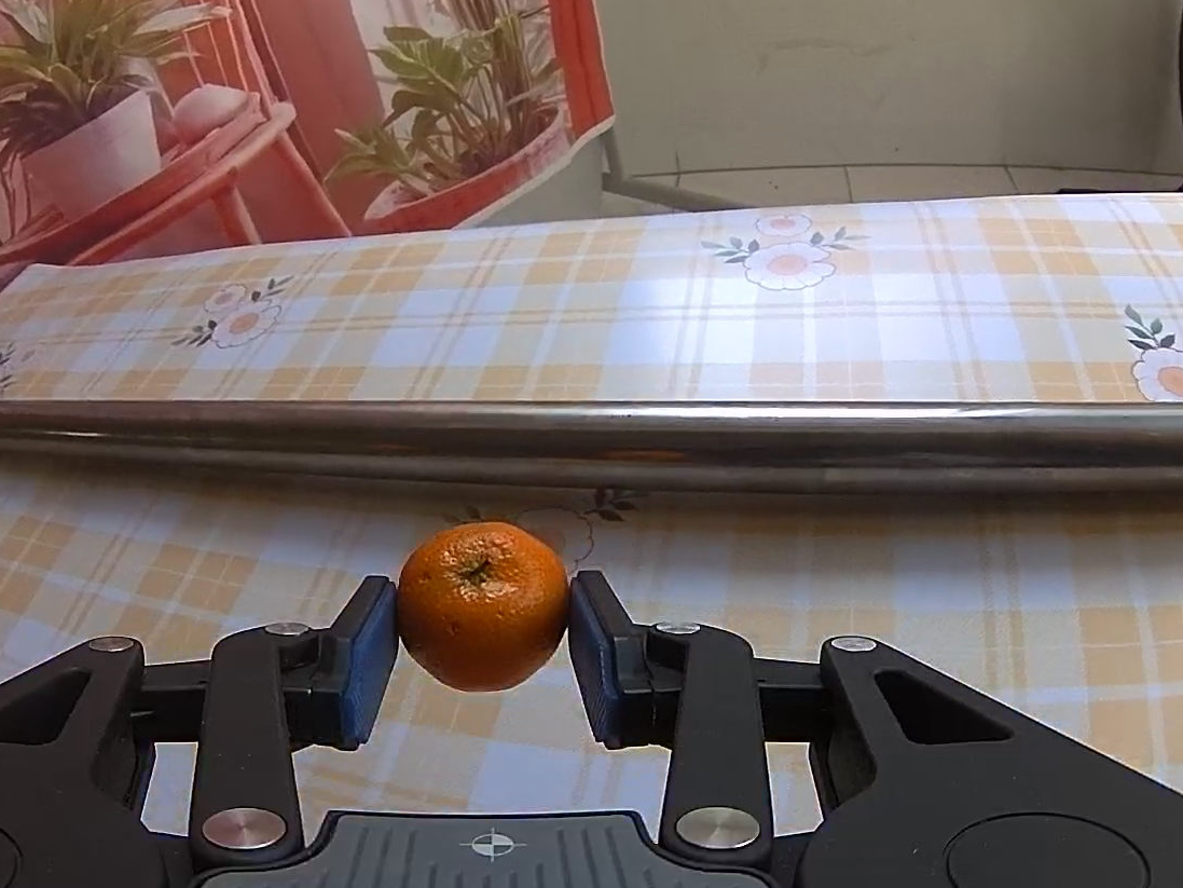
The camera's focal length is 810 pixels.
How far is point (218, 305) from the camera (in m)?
0.435
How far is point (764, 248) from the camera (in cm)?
33.8
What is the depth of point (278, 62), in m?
0.797
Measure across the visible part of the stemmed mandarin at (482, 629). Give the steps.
Actual size: about 3.1 cm
Endpoints: (482, 521), (482, 693)
Size in pixels = 693 - 521 = 172 px
